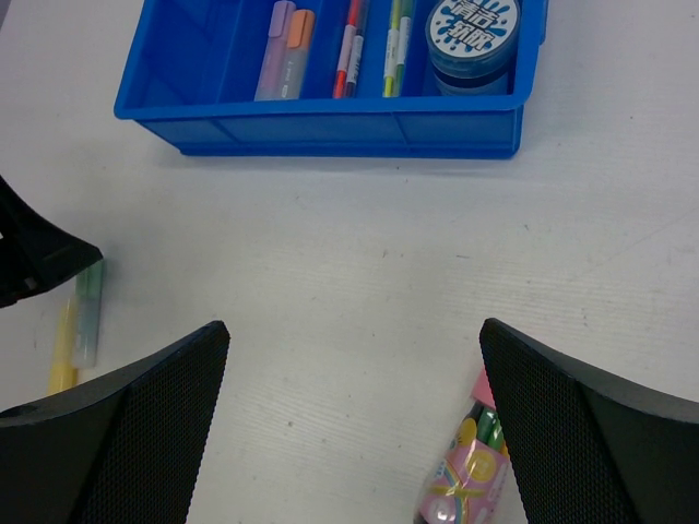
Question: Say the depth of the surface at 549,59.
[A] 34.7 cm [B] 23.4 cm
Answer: A

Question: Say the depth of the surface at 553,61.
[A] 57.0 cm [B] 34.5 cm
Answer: B

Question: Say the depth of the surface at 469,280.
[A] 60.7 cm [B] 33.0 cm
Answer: B

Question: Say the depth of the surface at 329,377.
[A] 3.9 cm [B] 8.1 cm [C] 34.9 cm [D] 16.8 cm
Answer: C

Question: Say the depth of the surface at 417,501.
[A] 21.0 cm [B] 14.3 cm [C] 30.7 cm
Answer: C

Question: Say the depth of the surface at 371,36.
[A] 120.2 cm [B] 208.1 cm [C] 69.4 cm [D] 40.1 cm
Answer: D

